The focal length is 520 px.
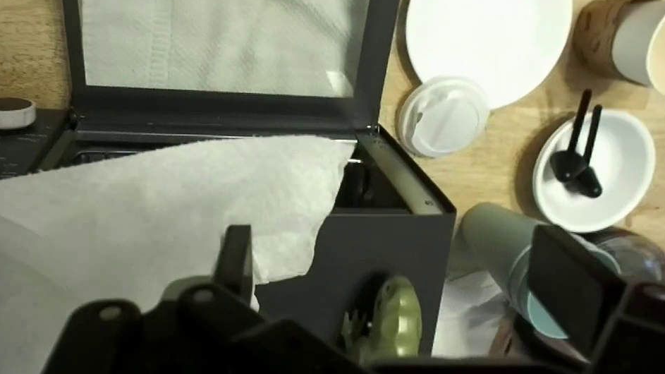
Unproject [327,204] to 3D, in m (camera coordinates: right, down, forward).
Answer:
(-0.003, 0.011, 0.322)

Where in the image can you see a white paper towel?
(72, 242)

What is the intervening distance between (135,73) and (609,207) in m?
0.538

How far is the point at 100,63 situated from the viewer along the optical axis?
44.7cm

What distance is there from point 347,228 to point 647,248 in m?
0.424

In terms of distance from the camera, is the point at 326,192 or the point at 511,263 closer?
the point at 326,192

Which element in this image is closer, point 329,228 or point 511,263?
point 329,228

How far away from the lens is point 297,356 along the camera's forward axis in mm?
89

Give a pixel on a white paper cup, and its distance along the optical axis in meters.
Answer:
(634, 48), 0.477 meters

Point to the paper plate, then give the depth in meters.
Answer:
(490,8), 0.523 meters

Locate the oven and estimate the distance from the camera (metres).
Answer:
(383, 242), 0.349 metres

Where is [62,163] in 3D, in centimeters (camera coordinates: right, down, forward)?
(-20.5, -1.8, 37.9)

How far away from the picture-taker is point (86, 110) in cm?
44.4

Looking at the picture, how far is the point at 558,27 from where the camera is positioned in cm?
54.2

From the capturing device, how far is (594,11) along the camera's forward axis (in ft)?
1.738

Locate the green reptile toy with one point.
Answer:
[397, 315]

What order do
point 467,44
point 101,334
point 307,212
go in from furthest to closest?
point 467,44, point 307,212, point 101,334

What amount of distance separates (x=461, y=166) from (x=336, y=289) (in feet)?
0.922

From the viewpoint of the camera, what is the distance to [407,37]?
19.93 inches

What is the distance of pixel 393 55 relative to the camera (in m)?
0.524

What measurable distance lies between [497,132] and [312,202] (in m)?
0.330

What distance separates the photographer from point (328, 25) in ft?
1.609

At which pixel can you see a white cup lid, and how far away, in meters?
(446, 118), 0.523 meters
